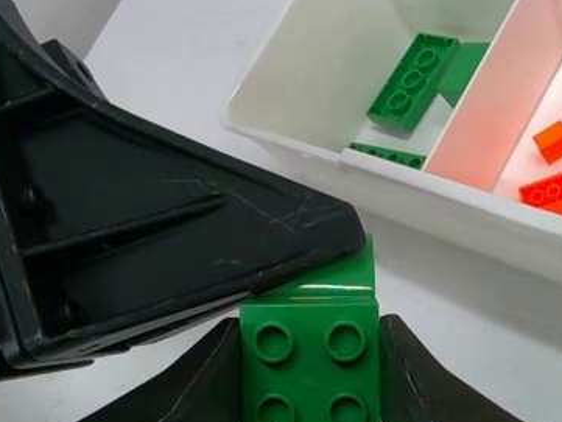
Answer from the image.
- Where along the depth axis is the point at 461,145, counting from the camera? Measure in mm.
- That's 281 mm.
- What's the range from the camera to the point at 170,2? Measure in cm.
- Roughly 64.3 cm from the viewpoint.
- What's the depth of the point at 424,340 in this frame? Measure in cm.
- I'd say 30.5 cm.
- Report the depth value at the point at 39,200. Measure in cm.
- Depth: 15.6 cm.
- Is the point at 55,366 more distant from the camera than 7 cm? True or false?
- true
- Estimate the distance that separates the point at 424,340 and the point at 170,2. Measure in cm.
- Best guess: 47.2 cm.
